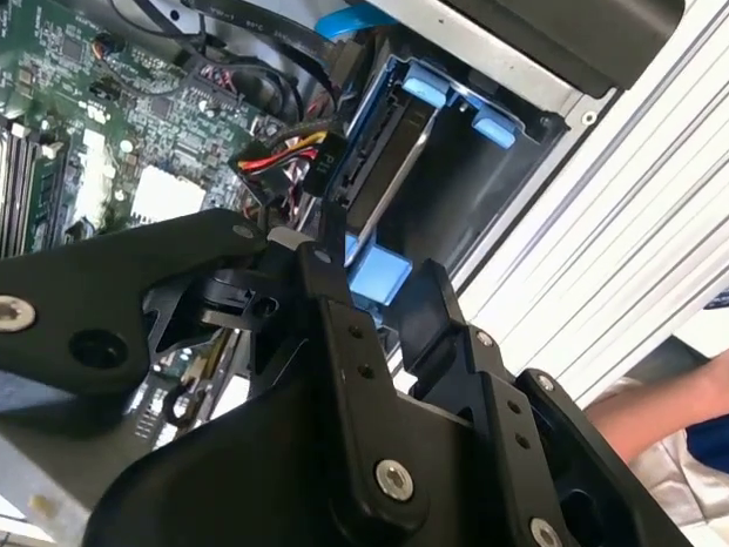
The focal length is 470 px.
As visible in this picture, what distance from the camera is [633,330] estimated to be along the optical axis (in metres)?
0.429

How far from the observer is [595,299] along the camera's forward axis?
0.408m

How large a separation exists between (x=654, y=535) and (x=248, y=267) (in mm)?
96

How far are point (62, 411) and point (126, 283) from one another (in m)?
0.023

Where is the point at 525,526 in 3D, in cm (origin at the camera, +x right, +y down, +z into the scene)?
(2.4, 3.8, 6.9)

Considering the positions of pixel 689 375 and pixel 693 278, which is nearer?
pixel 693 278

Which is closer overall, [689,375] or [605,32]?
[605,32]

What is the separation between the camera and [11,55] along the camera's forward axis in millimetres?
297

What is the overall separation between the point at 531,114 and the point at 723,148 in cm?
24.6

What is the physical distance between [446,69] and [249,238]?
4.01 inches

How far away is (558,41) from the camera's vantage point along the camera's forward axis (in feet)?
0.476

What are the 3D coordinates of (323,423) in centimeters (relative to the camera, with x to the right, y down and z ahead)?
(-0.7, 2.4, 7.5)

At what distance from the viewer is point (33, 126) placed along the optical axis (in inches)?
12.50

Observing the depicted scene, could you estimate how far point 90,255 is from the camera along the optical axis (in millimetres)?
79

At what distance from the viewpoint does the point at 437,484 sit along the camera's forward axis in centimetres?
7.8

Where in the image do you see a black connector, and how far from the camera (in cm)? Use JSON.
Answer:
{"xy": [329, 180], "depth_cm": 16.3}

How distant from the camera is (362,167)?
19.2 cm

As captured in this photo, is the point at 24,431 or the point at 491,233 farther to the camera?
the point at 491,233
